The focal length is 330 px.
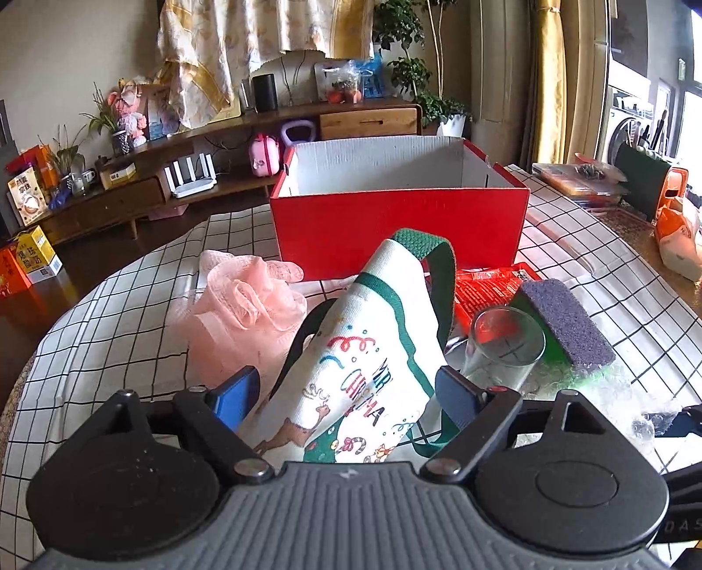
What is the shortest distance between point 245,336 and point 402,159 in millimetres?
377

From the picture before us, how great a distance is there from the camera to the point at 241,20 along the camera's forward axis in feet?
3.723

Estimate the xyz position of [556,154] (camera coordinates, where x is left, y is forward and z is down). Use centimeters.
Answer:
(-112.7, 138.6, -74.1)

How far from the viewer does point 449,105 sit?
1.460 meters

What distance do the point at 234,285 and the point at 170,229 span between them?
1.605 m

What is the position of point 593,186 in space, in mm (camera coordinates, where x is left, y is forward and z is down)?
(-463, 466, -198)

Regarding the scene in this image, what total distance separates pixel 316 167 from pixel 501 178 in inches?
10.90

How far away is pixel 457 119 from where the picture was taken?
60.35 inches

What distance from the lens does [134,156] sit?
4.223ft

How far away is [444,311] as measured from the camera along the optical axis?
212 millimetres

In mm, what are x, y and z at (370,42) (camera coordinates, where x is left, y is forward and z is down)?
(-120, 1306, -1264)

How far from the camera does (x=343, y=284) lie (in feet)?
1.201

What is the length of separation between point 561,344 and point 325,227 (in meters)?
0.247

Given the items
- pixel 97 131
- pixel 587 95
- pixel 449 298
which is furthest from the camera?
pixel 97 131

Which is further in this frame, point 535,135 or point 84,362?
point 535,135

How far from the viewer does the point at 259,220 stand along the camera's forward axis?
50.2 centimetres

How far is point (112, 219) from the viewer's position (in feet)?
4.600

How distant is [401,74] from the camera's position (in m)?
1.469

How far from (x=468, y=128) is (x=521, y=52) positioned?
607mm

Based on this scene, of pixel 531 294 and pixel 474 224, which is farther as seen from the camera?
pixel 474 224

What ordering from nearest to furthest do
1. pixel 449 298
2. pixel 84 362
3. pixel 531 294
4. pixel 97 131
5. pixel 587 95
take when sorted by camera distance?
1. pixel 449 298
2. pixel 531 294
3. pixel 84 362
4. pixel 587 95
5. pixel 97 131

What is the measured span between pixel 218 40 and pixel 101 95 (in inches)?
30.54

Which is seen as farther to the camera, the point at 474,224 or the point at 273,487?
the point at 474,224
